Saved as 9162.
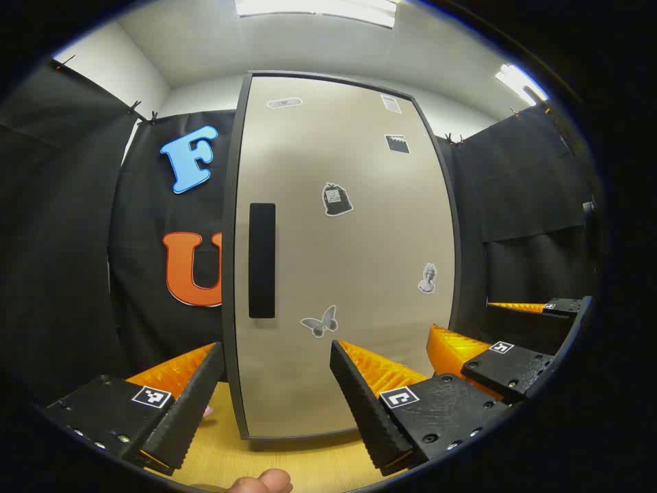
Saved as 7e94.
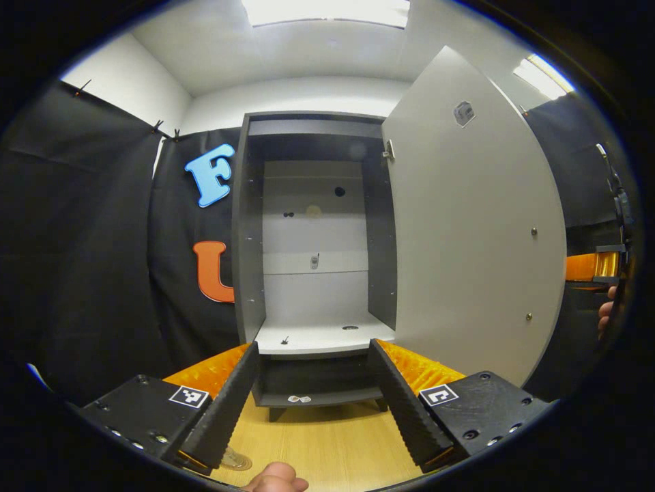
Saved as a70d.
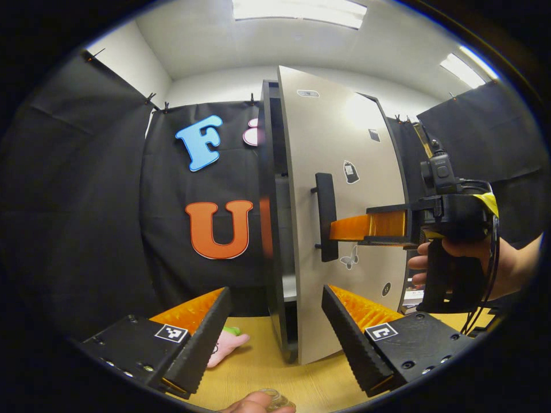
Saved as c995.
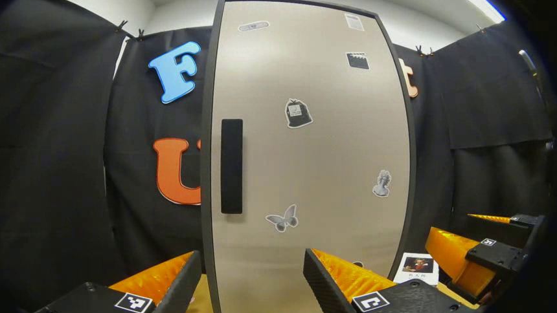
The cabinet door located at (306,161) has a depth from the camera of 0.297 metres.
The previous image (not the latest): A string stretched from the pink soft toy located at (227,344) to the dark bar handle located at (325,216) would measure 0.537 metres.
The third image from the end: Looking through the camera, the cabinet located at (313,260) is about 0.678 metres away.
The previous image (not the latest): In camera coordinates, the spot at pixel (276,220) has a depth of 0.329 metres.
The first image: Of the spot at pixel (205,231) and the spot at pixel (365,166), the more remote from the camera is the spot at pixel (205,231).
